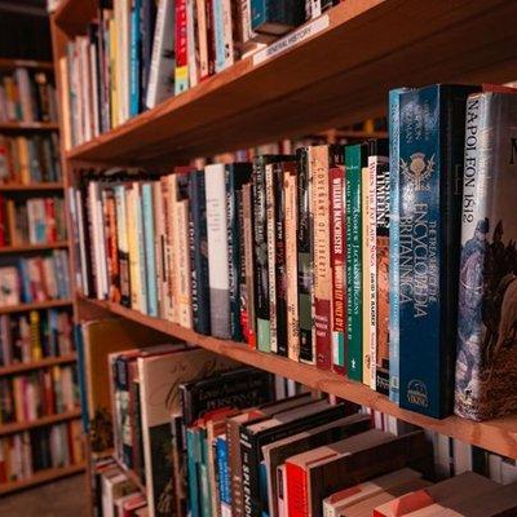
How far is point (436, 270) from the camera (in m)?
0.47
